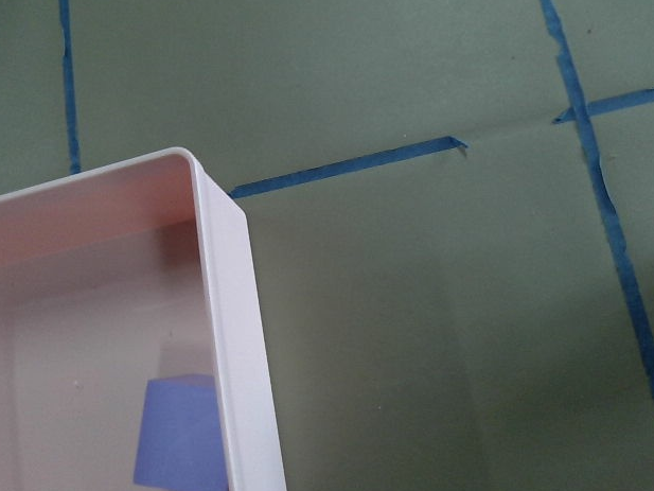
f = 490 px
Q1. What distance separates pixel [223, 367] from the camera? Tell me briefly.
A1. About 0.260 meters from the camera.

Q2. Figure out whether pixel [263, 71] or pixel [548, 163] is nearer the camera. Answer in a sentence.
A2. Pretty sure it's pixel [548, 163].

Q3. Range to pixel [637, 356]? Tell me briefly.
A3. Depth: 0.312 meters.

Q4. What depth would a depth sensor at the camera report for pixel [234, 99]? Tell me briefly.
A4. 0.400 meters, roughly.

